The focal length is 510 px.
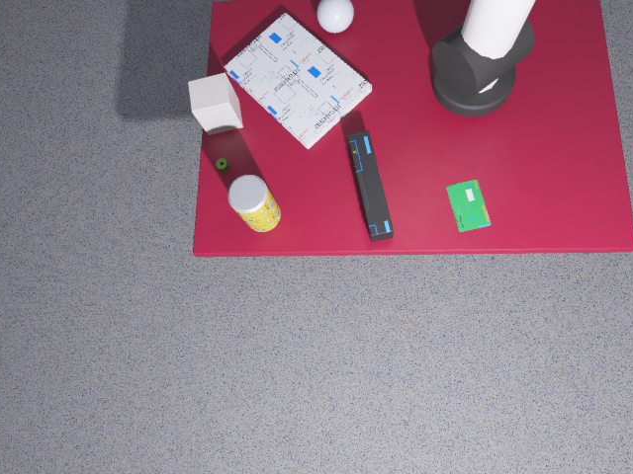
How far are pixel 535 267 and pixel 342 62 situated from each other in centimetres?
95.0

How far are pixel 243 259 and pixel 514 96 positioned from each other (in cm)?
100.9

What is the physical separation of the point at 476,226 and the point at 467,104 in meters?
0.216

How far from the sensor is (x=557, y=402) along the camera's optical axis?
1.450 meters

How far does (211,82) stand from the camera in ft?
2.948

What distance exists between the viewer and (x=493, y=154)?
0.901 metres

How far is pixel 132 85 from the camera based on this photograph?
1.898 meters

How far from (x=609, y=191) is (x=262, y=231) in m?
0.591

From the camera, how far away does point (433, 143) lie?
920 millimetres

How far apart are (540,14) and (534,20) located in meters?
0.017

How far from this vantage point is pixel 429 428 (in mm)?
1471

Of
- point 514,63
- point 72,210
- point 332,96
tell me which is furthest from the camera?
point 72,210

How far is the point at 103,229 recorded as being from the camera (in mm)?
1757

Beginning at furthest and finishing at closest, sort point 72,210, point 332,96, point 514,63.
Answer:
point 72,210
point 332,96
point 514,63

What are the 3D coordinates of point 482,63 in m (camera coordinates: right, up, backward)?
(0.256, 0.269, -0.793)

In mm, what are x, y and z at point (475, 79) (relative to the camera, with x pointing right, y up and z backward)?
(249, 248, -803)

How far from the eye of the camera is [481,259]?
1.577 meters

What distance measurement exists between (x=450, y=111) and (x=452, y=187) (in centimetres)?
14.5

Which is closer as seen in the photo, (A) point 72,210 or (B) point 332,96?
(B) point 332,96

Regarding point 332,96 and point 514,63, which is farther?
point 332,96

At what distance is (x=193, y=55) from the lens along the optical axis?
1.899 meters

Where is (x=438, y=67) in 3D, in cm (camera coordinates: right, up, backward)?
(21.0, 29.2, -87.8)
